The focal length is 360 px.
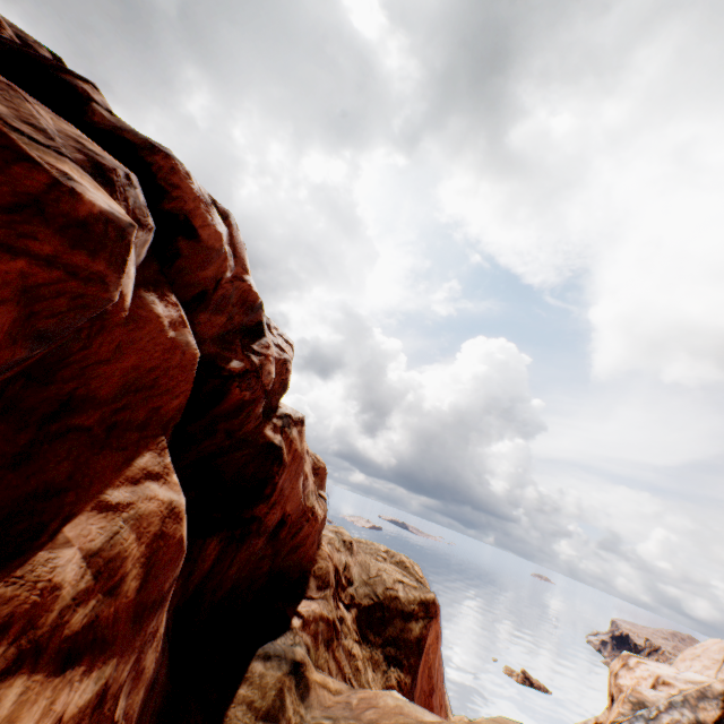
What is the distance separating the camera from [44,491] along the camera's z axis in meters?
4.48

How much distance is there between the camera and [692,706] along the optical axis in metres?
20.9

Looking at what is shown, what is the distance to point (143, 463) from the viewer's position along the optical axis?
5.95 metres

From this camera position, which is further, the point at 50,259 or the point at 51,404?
the point at 51,404

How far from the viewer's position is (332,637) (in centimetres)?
1259

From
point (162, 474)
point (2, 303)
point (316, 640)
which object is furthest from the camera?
point (316, 640)

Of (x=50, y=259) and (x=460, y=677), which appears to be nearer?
(x=50, y=259)

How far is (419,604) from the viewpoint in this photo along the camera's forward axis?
55.8 ft

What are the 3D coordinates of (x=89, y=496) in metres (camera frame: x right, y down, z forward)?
(-3.68, 1.82, 4.90)

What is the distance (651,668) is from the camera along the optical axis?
28.5 m

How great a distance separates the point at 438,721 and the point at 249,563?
663cm

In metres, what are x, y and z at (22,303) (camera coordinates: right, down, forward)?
(-2.91, -0.50, 3.10)

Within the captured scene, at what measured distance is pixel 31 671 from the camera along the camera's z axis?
355 centimetres

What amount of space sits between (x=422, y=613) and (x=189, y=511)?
1270 centimetres

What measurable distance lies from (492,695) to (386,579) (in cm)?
8250

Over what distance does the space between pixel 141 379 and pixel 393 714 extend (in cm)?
977

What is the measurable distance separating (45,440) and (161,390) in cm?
185

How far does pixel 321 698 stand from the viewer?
950cm

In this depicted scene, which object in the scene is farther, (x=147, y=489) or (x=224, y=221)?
(x=224, y=221)

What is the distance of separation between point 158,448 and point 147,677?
3553 millimetres

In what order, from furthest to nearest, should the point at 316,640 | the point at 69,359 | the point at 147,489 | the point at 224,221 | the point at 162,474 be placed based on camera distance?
the point at 316,640 → the point at 224,221 → the point at 162,474 → the point at 147,489 → the point at 69,359

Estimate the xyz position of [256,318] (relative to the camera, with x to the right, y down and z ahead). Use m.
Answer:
(-3.35, -1.38, 11.47)

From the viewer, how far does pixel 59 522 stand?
4.39 m
